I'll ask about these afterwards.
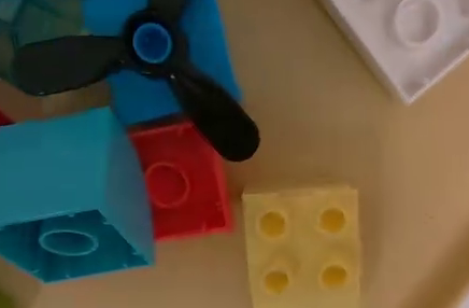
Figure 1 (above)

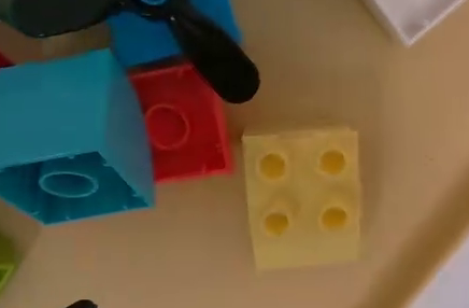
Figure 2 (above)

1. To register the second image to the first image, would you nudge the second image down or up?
Down.
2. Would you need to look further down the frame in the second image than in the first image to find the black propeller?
No.
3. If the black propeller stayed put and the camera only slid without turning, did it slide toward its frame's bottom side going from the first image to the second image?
Yes.
